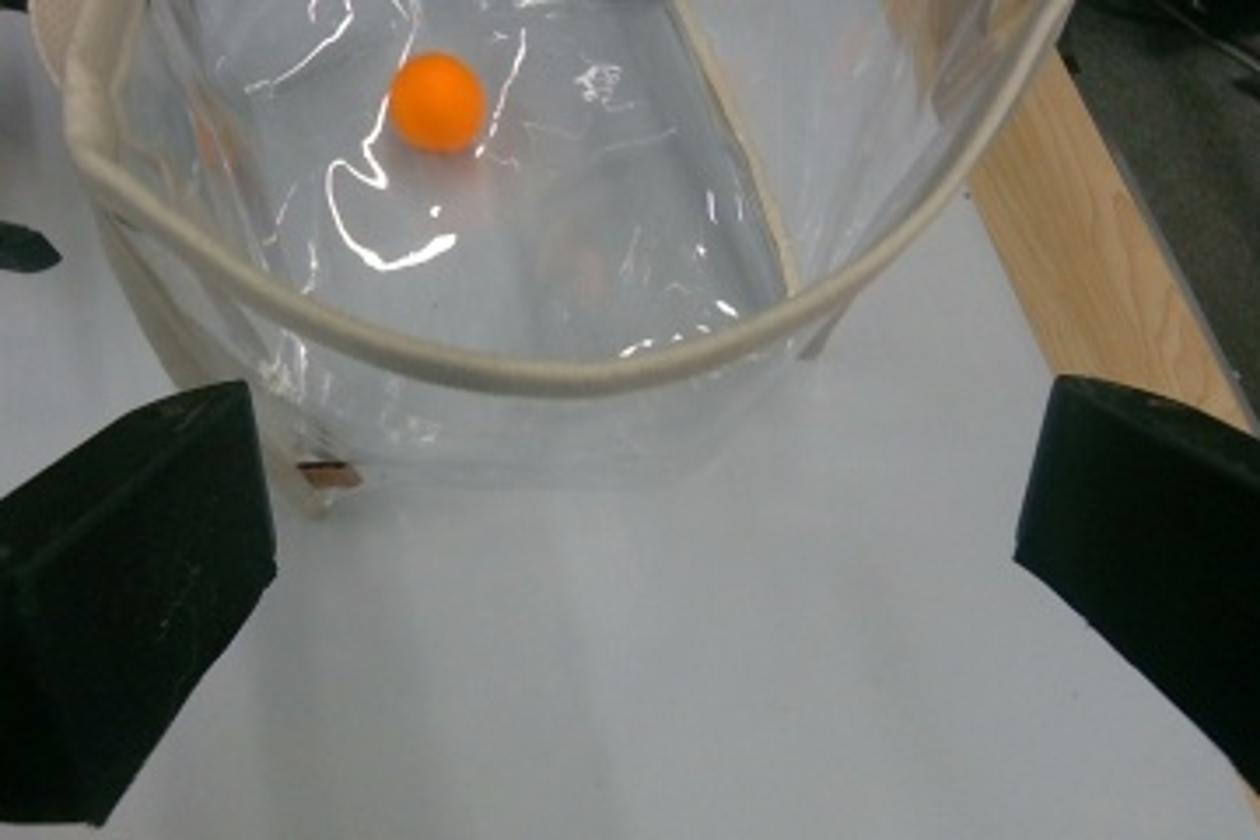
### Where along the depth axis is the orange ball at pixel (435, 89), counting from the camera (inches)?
13.0 in

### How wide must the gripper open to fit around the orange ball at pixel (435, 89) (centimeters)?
4.2 cm

